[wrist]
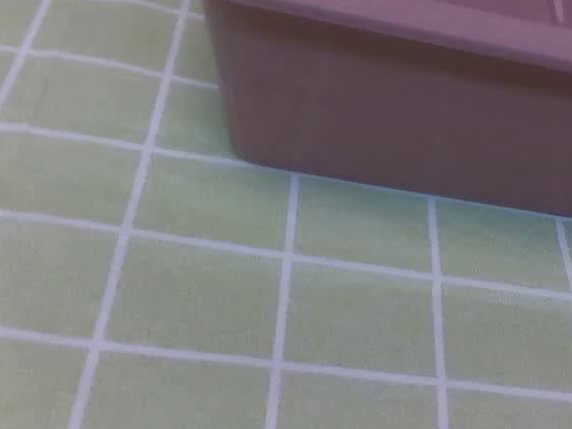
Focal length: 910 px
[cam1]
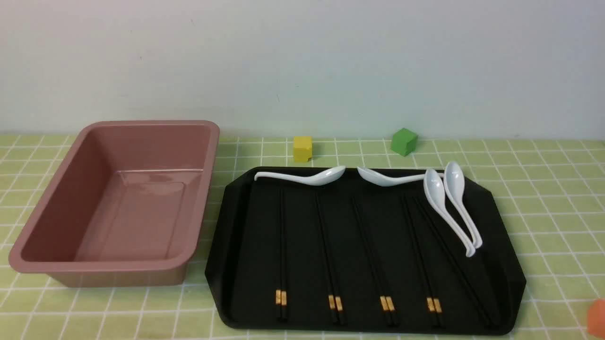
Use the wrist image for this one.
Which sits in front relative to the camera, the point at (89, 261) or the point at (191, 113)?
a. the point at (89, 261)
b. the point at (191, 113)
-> a
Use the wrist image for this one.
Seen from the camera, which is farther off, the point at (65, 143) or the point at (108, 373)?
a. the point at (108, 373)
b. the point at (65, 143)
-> b
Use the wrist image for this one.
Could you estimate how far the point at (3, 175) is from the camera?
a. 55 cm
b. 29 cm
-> b
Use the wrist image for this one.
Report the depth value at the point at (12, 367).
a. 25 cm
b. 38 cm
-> a
